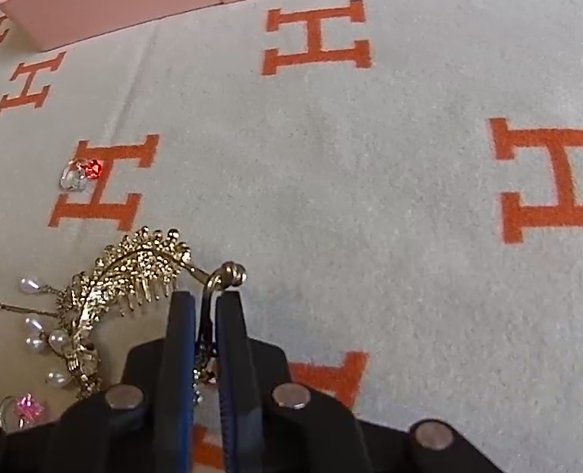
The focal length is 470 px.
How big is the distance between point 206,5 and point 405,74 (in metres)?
0.115

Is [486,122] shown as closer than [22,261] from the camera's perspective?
Yes

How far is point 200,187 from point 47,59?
0.162 metres

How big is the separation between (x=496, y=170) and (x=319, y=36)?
9.4 centimetres

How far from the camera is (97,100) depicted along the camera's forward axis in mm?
205

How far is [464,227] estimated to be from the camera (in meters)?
0.134

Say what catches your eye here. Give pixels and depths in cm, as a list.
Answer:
- gold hair comb (118,291): 15.0 cm

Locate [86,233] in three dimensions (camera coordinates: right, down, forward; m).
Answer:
(-0.080, 0.000, 0.170)

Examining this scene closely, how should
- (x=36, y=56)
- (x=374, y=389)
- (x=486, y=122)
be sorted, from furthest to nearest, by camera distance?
1. (x=36, y=56)
2. (x=486, y=122)
3. (x=374, y=389)

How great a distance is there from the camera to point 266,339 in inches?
5.35

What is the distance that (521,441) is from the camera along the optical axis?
10.5 cm

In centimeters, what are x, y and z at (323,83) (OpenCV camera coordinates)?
(1.4, -5.8, 17.1)

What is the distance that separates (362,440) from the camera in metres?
0.075

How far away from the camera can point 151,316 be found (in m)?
0.147

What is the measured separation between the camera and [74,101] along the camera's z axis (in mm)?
210

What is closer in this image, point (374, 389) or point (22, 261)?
point (374, 389)

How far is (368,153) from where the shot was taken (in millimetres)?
154
